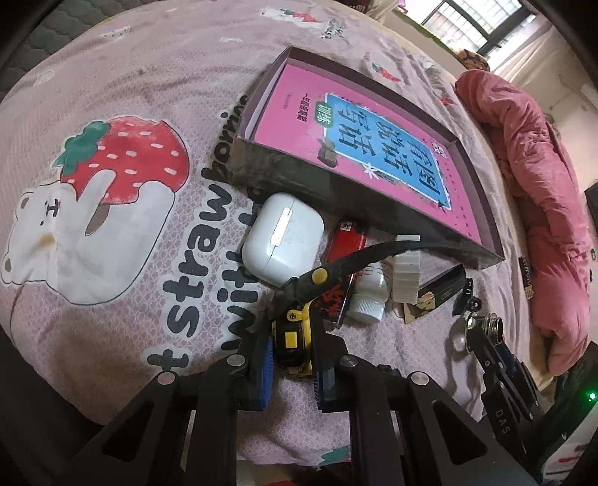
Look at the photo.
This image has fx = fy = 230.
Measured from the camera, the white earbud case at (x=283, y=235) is 13 centimetres away.
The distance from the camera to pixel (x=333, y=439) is 12 centimetres.
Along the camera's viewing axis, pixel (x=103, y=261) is 10 centimetres out.
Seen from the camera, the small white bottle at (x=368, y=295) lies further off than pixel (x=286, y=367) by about 4 centimetres.
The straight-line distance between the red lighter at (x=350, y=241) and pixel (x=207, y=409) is 14 centimetres.
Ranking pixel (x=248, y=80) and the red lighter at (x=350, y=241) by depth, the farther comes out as pixel (x=248, y=80).
